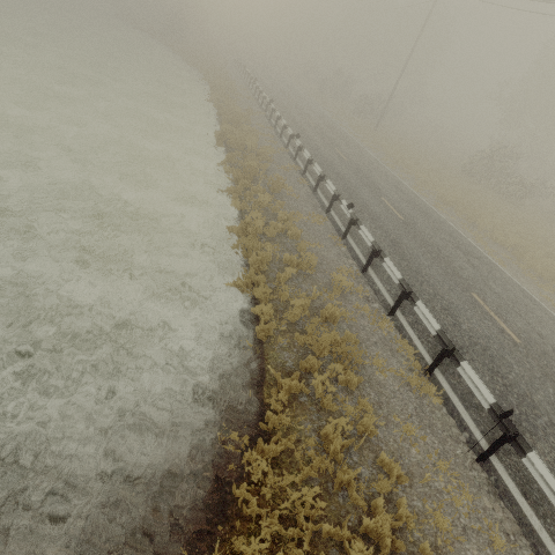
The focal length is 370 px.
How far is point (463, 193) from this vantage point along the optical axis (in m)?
25.0

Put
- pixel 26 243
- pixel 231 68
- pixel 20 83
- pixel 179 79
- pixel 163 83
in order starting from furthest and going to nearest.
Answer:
pixel 231 68 → pixel 179 79 → pixel 163 83 → pixel 20 83 → pixel 26 243

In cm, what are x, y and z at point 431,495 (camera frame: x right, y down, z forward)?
(256, 361, 618)

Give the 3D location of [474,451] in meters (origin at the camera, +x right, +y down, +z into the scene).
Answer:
(3.79, 3.34, 7.15)

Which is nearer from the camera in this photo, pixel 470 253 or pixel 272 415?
pixel 272 415

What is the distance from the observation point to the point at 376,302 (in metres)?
10.5

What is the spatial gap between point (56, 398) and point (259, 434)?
11.1 ft

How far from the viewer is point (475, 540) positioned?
578cm

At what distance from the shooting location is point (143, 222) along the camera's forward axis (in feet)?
37.3

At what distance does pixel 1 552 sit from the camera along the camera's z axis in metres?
4.29

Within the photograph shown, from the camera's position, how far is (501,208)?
24.8 m

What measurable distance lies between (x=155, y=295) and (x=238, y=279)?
2043mm

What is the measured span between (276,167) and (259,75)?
30989 mm

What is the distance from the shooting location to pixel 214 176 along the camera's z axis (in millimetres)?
15986

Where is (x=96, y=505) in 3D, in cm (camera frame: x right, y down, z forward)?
(-240, 302, 493)

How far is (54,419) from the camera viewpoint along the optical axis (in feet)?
18.8

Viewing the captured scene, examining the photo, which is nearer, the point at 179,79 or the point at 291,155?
the point at 291,155

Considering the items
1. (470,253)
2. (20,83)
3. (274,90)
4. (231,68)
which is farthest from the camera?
(231,68)

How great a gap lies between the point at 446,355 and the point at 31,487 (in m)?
7.78

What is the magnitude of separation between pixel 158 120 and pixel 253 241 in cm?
1354

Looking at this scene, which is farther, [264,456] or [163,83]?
[163,83]

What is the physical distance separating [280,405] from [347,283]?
418 centimetres

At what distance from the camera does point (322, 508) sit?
18.2 feet
